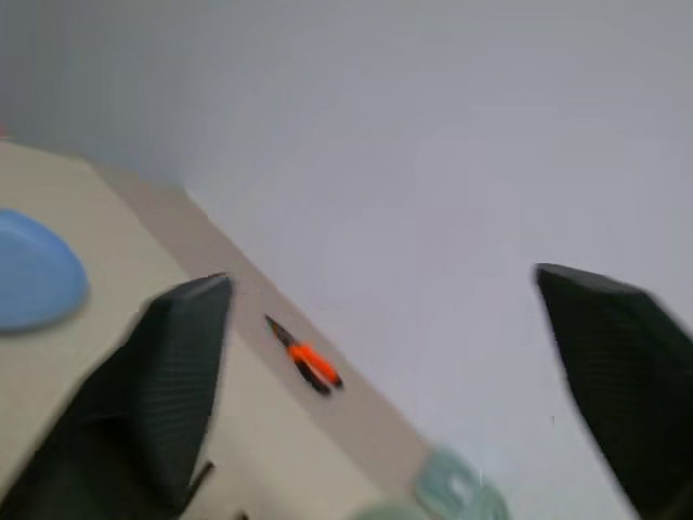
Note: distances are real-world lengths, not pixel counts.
the spot at pixel (260, 323) ↔ the spot at pixel (350, 156) distance:
32 cm
the spot at pixel (260, 323) depth from viewpoint:
65 cm
the spot at pixel (324, 385) depth:
59 cm
